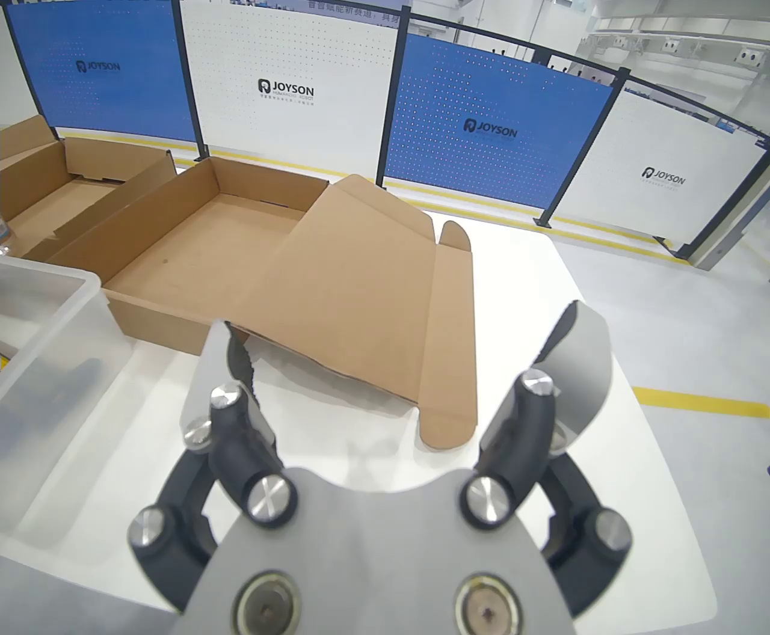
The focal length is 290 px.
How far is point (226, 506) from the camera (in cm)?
21.4
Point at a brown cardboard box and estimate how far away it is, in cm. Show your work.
Pixel: (340, 274)
Endpoints: (121, 210), (474, 340)
Size in pixels = √((474 - 121)² + (340 - 210)²) = 376 px
Real size ≈ 48.4 cm
Depth = focal length × real size / size in pixels = 290 × 48.4 / 376 = 37.3 cm
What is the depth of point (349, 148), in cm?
224.5
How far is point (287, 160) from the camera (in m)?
2.36
